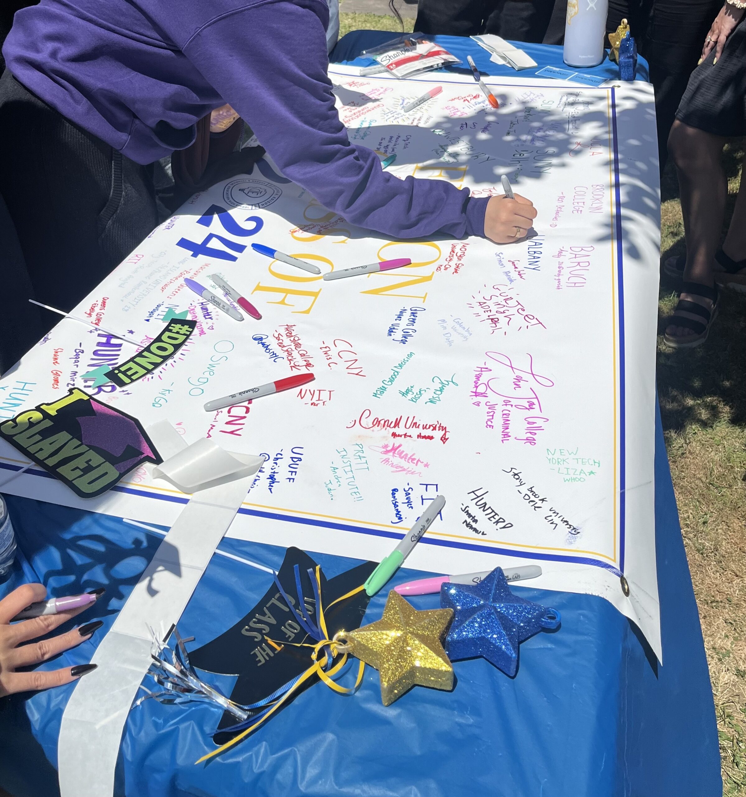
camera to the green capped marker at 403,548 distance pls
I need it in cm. About 99.3 centimetres.
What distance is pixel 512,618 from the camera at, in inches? Depth: 36.2 inches.
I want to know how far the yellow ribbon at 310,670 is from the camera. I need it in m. It's 0.914 metres away.
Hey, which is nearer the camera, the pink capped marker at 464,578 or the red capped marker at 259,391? The pink capped marker, by the look of it.
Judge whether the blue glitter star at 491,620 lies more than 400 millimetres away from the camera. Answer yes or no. yes
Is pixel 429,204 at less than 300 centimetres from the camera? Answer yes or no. yes
